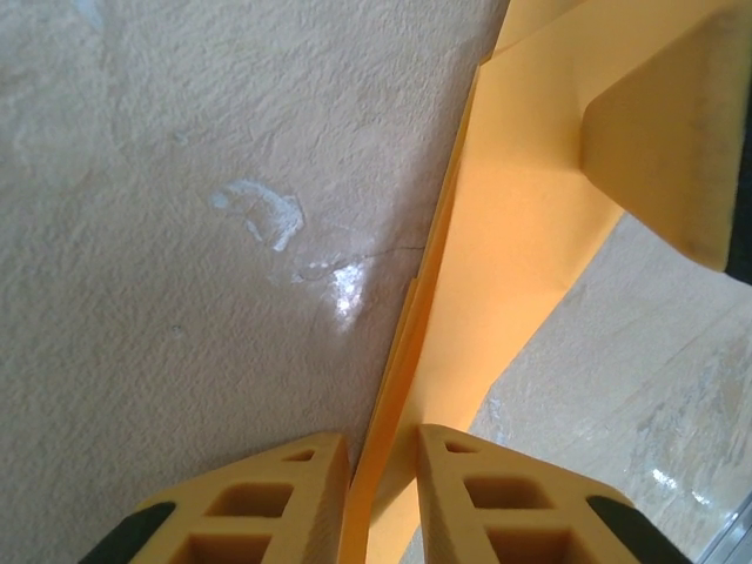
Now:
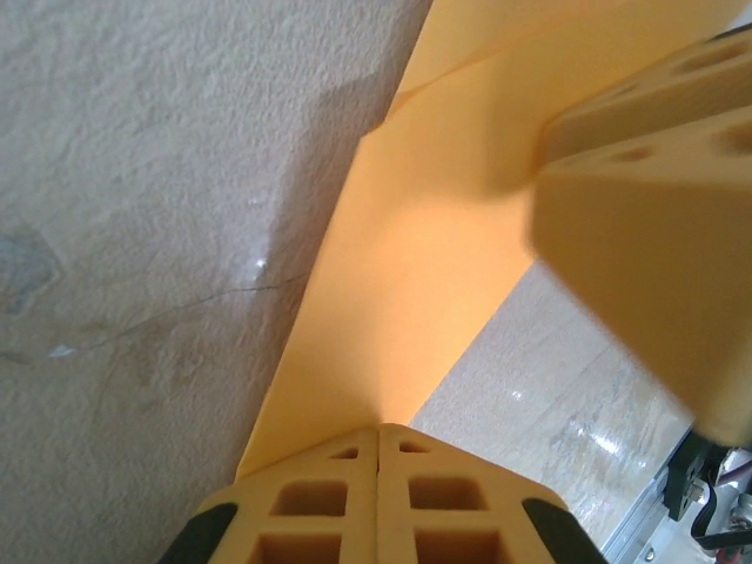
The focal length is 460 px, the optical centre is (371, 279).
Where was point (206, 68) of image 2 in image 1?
[397, 88]
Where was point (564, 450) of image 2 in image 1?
[651, 440]
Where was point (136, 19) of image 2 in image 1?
[361, 57]
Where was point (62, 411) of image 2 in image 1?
[293, 326]
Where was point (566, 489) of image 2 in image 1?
[655, 482]
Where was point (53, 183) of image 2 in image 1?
[307, 164]
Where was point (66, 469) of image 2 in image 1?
[289, 370]
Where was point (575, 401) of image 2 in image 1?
[661, 390]
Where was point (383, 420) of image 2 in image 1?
moved
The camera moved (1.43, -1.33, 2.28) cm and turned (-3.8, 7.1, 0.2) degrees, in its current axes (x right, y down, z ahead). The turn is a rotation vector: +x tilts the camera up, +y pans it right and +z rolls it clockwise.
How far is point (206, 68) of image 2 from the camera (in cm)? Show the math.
In image 1: (397, 88)
Lens distortion: small
Without the rotation = (397, 88) rotated by (3.8, -7.1, -0.2) degrees = (339, 51)
Parallax in x = 339 - 206 = 133 px
Pixels from centre = 339 - 371 = -32 px
Depth = (focal length * move right - pixels from centre * move ahead) / parallax = (460 * 1.43 - (-32) * 2.28) / 133 = (657.8 - (-72.96)) / 133 = 730.76 / 133 = 5.5 cm
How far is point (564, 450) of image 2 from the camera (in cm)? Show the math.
In image 1: (651, 440)
Lens distortion: small
Without the rotation = (651, 440) rotated by (3.8, -7.1, -0.2) degrees = (574, 397)
Parallax in y = 397 - 450 = -53 px
Pixels from centre = 397 - 279 = 118 px
Depth = (focal length * move down - pixels from centre * move ahead) / parallax = (460 * (-1.33) - 118 * 2.28) / (-53) = (-611.8 - 269.04) / (-53) = -880.84 / (-53) = 16.6 cm
